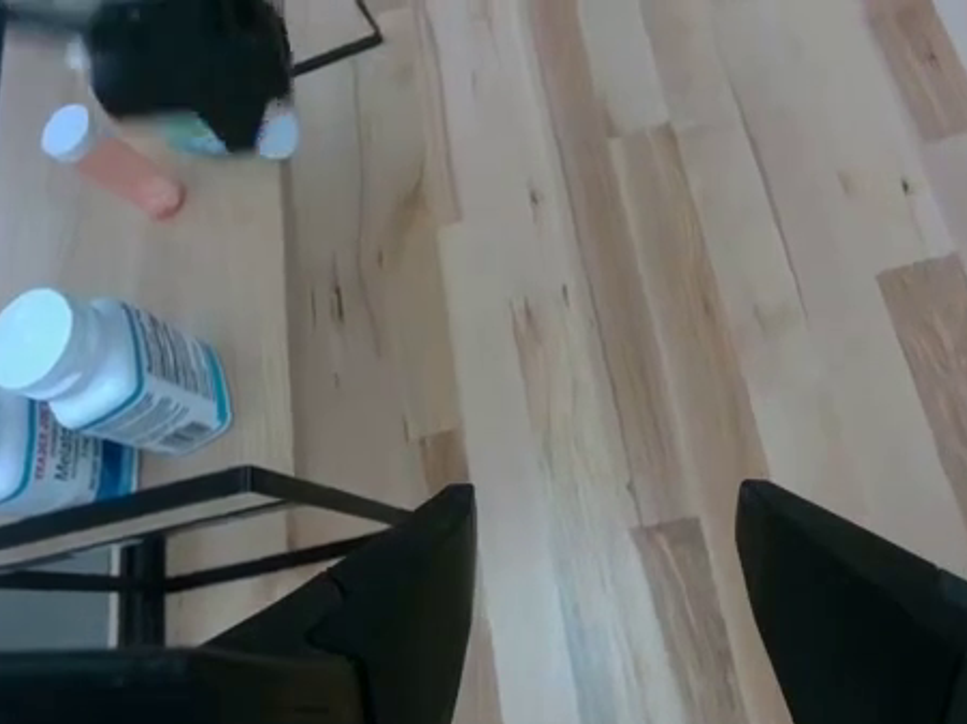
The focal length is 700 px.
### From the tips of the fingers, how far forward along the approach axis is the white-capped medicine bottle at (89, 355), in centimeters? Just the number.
14.5

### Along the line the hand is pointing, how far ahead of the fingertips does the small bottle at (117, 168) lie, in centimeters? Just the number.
25.1

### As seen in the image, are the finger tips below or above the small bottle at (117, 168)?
below

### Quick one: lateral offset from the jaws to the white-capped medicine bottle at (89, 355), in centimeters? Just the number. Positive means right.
-17.6

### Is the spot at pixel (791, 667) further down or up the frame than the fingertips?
down

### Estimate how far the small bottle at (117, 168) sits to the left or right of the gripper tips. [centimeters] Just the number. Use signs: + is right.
-21.5

